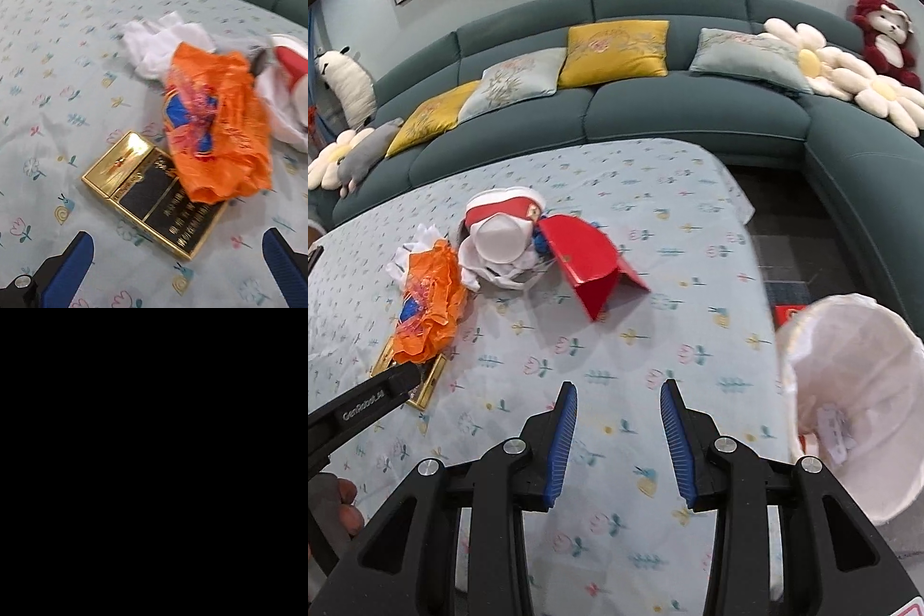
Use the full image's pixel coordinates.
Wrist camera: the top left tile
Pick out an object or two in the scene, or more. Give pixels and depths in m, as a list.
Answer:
- orange plastic bag [214,124]: 0.174 m

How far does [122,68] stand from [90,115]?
70 mm

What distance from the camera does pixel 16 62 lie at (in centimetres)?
25.2

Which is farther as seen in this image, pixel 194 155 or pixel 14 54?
pixel 14 54

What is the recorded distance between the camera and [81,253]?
102 millimetres

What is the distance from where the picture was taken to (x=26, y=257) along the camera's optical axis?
0.144 m

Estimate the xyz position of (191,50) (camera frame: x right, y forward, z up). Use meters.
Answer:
(0.033, 0.203, 0.097)

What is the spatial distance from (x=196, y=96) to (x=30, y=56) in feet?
0.724

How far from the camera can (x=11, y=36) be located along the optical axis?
11.38 inches

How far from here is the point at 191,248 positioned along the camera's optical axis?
0.141 meters

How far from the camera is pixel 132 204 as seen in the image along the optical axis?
0.504 feet

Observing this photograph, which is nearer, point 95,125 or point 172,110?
point 172,110

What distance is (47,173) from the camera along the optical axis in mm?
177

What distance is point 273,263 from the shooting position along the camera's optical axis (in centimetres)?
9.3

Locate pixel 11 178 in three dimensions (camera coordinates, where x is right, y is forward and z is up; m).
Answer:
(-0.122, 0.174, -0.019)

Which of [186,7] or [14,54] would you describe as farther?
[186,7]

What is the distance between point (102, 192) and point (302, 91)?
176 mm

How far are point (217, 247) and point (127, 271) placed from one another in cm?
6.4
